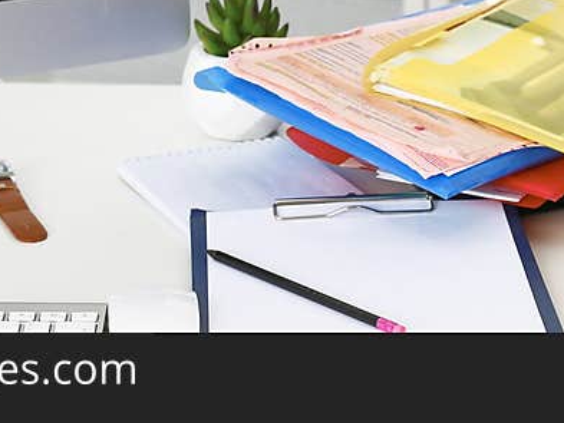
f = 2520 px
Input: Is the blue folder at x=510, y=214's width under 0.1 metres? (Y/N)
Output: N
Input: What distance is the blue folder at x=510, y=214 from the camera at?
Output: approximately 1.72 metres
